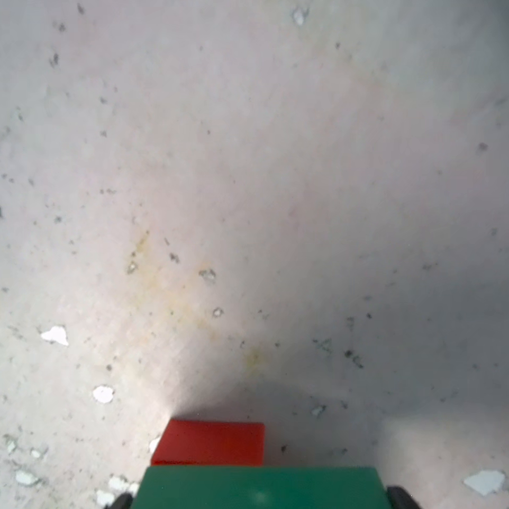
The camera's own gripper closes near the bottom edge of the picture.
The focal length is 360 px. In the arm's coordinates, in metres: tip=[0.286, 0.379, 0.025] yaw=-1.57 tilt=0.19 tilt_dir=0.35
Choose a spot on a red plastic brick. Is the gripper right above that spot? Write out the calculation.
Red plastic brick: pixel (211, 443)
Spot straight below the gripper: (253, 503)
Gap right in the picture ≈ -0.013 m
Gap up in the picture ≈ 0.010 m
Picture right, in the arm's axes = (cos(yaw), sin(yaw)) = (cos(-1.57), sin(-1.57)) = (0.001, -1.000)
Picture up, in the arm's axes = (-sin(yaw), cos(yaw)) = (1.000, 0.001)
Move = gap right × picture right + gap up × picture up = -0.013 × (0.001, -1.000) + 0.010 × (1.000, 0.001) = (0.010, 0.013) m
Goal = tip + move = (0.286, 0.379) + (0.010, 0.013) = (0.296, 0.392) m
Distance to move = √(0.010² + 0.013²) = 0.016 m
Lined up (within 0.02 m)? 0.016 < 0.02, so yes
